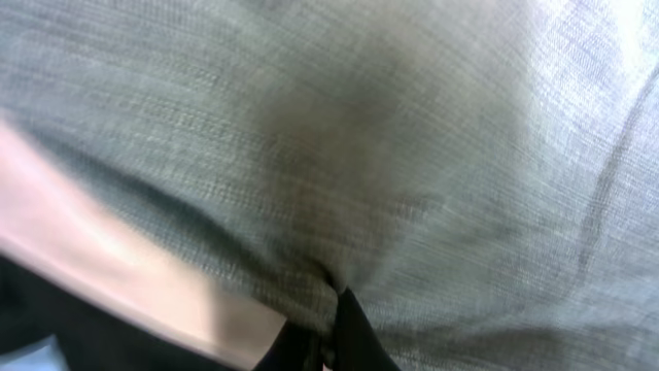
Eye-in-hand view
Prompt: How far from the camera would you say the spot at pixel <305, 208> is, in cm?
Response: I'd say 10.1 cm.

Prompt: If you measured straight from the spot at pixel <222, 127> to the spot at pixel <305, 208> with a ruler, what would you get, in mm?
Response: approx 33 mm

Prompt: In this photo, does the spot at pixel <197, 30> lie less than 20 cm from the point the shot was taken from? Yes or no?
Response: Yes

